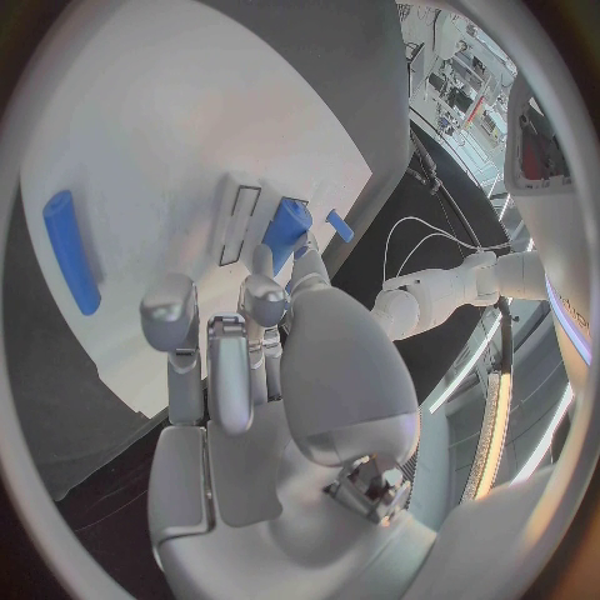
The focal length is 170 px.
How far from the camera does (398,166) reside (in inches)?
14.51

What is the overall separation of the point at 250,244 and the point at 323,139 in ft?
0.329

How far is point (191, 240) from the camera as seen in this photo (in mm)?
100

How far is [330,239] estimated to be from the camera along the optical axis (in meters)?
0.337

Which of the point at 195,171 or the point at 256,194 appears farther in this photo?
the point at 256,194

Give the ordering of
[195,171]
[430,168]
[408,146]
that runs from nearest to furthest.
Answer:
[195,171] → [408,146] → [430,168]

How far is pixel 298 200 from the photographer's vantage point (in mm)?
127

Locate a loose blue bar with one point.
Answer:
[73, 251]

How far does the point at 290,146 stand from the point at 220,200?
0.062 meters

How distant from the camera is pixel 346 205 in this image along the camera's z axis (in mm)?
272

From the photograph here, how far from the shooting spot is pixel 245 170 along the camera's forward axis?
0.097 m

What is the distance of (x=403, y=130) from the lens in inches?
8.92

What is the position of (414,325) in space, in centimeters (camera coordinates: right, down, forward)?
(26.0, 4.5, 30.9)

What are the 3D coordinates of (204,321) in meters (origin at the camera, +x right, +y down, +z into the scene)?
(-0.103, 0.021, 0.178)

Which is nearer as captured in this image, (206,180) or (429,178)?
(206,180)

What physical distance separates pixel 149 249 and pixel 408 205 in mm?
788

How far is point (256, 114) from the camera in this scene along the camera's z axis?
7.4cm

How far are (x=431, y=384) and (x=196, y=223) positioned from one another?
1342mm
